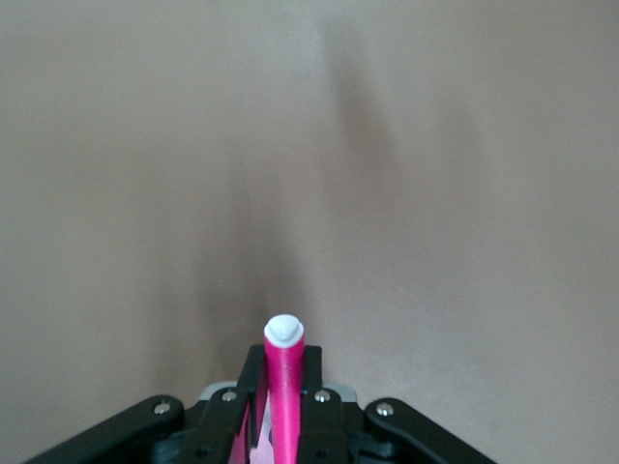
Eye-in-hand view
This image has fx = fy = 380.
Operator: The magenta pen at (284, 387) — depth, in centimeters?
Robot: About 14.6 cm
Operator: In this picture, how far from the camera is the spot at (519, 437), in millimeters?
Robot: About 288 mm
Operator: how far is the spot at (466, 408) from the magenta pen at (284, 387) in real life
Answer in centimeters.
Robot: About 21.4 cm
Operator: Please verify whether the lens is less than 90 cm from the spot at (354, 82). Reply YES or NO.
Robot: YES
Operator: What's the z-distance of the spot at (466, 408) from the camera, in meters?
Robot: About 0.294 m
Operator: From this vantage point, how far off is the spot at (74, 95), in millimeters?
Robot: About 376 mm
